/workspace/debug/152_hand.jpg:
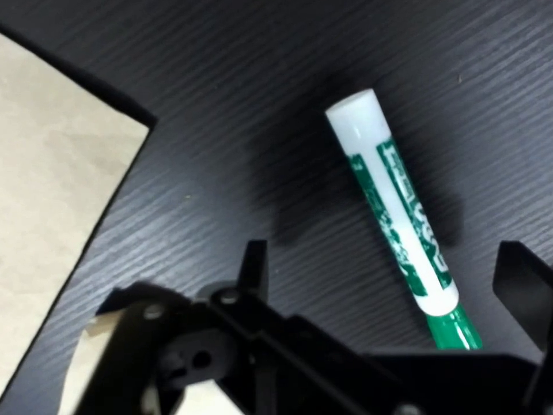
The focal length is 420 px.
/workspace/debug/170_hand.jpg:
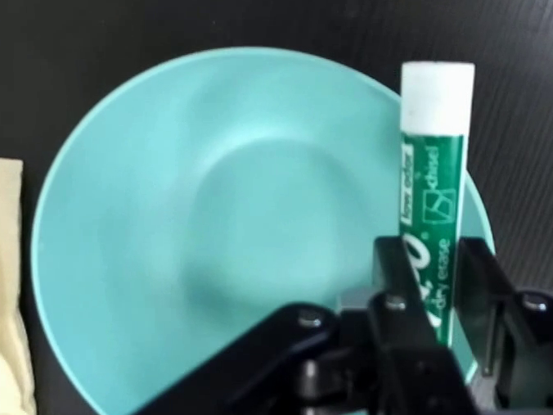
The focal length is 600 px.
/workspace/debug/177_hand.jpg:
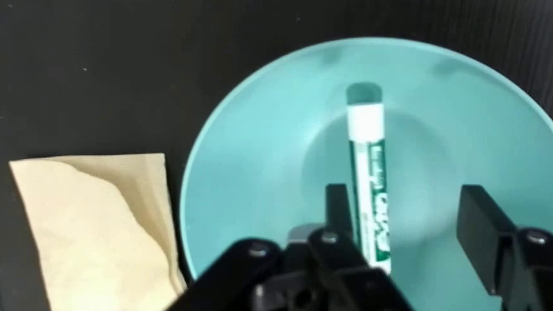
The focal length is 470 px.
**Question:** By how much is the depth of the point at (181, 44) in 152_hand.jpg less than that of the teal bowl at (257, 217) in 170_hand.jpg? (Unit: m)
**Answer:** 0.141m

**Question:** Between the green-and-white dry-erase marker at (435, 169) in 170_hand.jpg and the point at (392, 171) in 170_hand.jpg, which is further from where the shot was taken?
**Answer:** The point at (392, 171) in 170_hand.jpg

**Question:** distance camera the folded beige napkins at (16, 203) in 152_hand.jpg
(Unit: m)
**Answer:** Around 0.172m

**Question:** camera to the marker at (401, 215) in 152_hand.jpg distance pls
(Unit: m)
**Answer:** Around 0.152m

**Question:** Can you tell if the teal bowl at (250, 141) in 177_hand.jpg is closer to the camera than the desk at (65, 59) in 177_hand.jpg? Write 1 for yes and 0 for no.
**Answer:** 1

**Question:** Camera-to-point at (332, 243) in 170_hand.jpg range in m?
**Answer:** Around 0.292m

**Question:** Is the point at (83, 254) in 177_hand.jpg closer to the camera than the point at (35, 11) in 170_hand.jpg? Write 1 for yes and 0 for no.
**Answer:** 0

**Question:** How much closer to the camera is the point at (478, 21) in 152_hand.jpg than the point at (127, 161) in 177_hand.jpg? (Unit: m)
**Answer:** 0.163m

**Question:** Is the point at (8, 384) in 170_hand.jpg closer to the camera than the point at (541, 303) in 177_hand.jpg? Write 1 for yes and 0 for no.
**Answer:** 0

